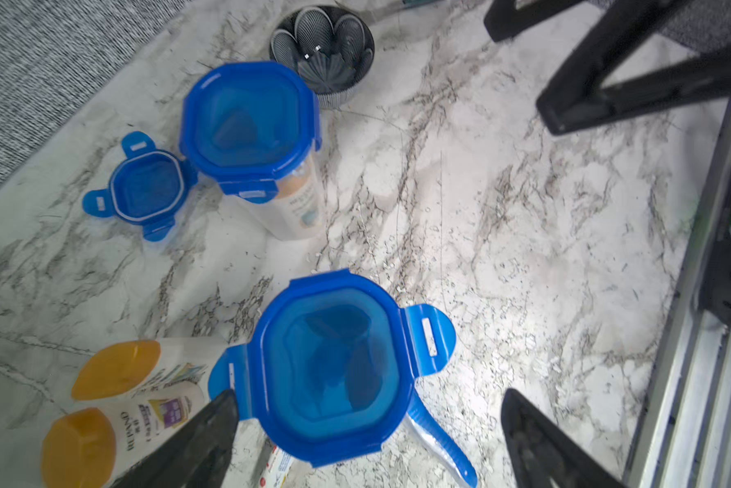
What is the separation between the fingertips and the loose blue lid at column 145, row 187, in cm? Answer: roughly 33.6 cm
